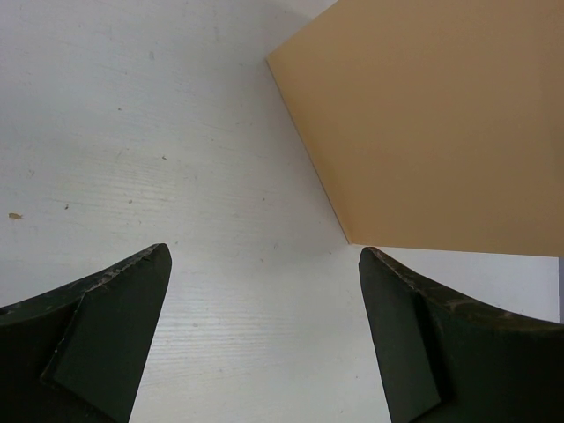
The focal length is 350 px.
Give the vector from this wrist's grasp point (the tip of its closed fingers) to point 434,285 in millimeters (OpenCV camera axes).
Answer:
(51, 3, -51)

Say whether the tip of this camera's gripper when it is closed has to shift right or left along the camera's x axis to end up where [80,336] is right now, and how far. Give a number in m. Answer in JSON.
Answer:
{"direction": "left", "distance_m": 0.043}

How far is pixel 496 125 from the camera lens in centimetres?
20.1

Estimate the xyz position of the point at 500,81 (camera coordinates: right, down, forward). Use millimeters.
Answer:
(123, -73, 187)

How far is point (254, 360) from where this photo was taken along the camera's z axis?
30.7cm

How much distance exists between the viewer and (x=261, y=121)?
1.055 ft

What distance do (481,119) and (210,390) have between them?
28.1cm

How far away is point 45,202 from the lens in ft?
0.752

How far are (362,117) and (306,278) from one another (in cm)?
16.0

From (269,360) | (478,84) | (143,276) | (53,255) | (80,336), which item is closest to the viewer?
(80,336)

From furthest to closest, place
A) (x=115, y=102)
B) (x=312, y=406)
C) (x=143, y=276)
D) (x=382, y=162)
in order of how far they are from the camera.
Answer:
(x=312, y=406) → (x=382, y=162) → (x=115, y=102) → (x=143, y=276)

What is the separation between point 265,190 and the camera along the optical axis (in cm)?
32.1

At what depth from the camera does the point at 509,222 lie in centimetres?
22.5

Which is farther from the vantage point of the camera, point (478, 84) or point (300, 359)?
point (300, 359)

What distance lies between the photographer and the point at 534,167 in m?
0.198

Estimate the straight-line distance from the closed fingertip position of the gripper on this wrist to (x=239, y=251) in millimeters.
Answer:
157

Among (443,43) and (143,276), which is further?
(443,43)

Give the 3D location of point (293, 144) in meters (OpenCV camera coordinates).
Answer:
(0.018, -0.069, 0.340)

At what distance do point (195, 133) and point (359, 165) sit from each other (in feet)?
0.470

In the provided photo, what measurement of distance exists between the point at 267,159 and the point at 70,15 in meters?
0.183

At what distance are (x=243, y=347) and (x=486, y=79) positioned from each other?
0.265m

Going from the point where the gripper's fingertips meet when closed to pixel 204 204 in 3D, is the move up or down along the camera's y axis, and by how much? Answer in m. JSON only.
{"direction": "up", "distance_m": 0.025}

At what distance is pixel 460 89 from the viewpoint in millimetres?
206

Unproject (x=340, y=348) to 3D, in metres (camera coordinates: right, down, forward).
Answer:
(0.068, 0.140, 0.361)

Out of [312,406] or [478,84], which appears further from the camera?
[312,406]

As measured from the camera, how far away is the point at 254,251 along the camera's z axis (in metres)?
0.312

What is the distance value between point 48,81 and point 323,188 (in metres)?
0.248
